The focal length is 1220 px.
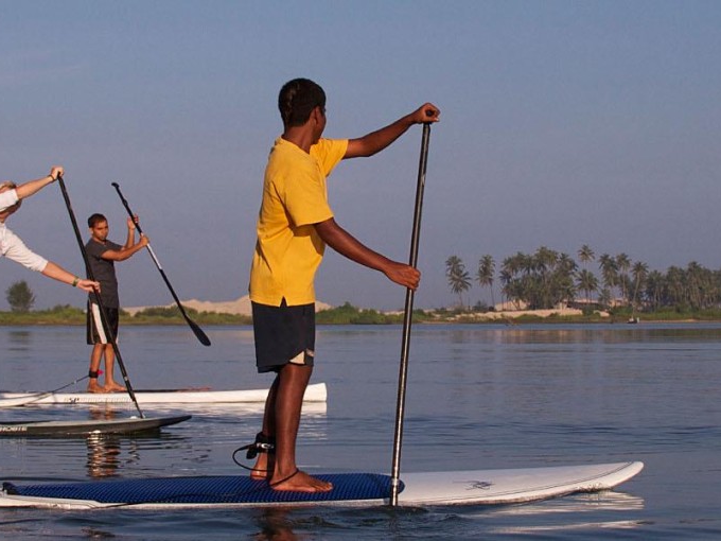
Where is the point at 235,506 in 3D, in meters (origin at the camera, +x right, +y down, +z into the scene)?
(-0.59, 1.13, 5.80)

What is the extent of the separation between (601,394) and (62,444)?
7491mm

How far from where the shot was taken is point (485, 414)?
39.1ft

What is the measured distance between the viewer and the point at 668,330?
66858mm

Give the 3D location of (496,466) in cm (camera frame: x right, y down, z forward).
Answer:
(88, 127, 790)

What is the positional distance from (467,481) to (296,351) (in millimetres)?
1167

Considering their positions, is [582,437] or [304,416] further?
[304,416]

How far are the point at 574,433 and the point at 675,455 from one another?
1722 mm

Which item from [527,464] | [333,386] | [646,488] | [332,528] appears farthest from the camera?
[333,386]

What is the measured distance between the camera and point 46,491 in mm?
5975

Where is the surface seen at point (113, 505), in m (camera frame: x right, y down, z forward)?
(-1.16, 1.11, 5.72)

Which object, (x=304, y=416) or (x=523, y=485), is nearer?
(x=523, y=485)

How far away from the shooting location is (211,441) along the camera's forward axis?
9427 millimetres

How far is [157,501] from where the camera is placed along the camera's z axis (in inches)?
227

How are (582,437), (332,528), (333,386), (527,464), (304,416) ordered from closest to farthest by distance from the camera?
1. (332,528)
2. (527,464)
3. (582,437)
4. (304,416)
5. (333,386)

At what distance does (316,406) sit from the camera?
12814mm

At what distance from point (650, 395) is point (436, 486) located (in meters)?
8.71

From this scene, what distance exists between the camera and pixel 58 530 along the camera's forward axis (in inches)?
207

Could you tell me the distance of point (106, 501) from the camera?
577 centimetres

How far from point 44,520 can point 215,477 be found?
47.0 inches

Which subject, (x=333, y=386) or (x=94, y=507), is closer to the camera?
(x=94, y=507)

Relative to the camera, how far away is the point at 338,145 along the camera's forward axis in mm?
6433

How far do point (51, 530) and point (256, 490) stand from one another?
3.74 ft
